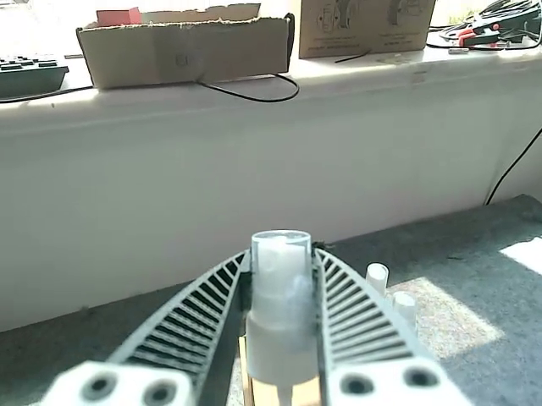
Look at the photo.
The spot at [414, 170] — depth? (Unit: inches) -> 22 inches
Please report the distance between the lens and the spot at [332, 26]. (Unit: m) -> 0.44 metres
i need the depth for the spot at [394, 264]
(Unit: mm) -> 535 millimetres
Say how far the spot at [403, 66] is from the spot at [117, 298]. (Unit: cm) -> 44 centimetres
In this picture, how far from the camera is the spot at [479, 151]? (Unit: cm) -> 60 centimetres
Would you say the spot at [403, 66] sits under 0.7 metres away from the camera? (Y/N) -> Y
